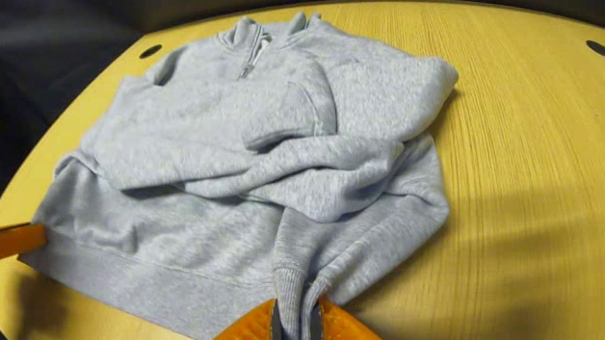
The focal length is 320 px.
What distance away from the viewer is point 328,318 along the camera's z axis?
0.406 feet

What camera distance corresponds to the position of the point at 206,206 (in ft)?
0.816

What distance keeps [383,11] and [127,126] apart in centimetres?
44.6

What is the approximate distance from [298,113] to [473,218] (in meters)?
0.164

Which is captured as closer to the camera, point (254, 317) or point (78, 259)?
point (254, 317)

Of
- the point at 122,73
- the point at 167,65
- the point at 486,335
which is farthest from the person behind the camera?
the point at 122,73

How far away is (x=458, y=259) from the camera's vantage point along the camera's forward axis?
19.0cm

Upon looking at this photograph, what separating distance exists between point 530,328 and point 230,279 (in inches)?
8.52

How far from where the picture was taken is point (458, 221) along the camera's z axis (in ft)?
0.685

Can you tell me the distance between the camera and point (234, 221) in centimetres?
23.0

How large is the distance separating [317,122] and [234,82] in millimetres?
180

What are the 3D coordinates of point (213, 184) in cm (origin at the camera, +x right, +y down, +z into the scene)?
(-7.2, 1.3, 24.2)

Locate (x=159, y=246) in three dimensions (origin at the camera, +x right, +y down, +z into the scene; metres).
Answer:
(-0.117, 0.070, 0.228)

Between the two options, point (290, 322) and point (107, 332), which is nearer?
point (290, 322)

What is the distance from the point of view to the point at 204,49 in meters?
0.450

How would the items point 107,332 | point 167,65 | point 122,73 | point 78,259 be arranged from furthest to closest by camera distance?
point 122,73 > point 167,65 > point 78,259 > point 107,332

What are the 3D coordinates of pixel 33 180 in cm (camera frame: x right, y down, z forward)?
(-45.3, 1.6, 37.4)

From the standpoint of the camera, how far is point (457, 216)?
21.1cm

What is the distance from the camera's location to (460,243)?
19.7cm

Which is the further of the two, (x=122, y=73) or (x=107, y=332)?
(x=122, y=73)

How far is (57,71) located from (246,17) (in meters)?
0.559

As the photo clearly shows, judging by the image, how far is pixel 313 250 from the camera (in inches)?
7.40

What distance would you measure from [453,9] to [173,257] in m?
0.576
